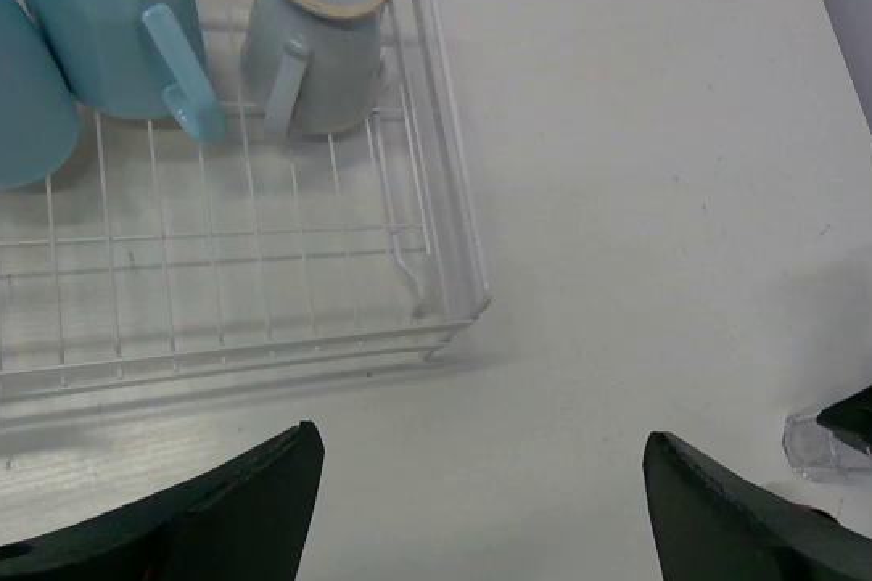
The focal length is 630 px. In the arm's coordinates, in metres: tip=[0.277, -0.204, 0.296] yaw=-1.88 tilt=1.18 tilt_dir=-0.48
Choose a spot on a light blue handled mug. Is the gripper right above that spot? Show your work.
Light blue handled mug: pixel (124, 34)
Spot straight below the gripper: (325, 502)
Gap right in the image ≈ -0.129 m
Gap up in the image ≈ 0.213 m
Image right, in the arm's axes = (cos(yaw), sin(yaw)) = (cos(-1.88), sin(-1.88)) = (-0.304, -0.953)
Image up, in the arm's axes = (-sin(yaw), cos(yaw)) = (0.953, -0.304)
Move = gap right * image right + gap up * image up = -0.129 * (-0.304, -0.953) + 0.213 * (0.953, -0.304) = (0.242, 0.058) m
Goal = tip + move = (0.277, -0.204) + (0.242, 0.058) = (0.519, -0.146) m
Length of the move = sqrt(0.242^2 + 0.058^2) = 0.249 m
Lined up (within 0.02 m)? 0.249 >= 0.02, so no
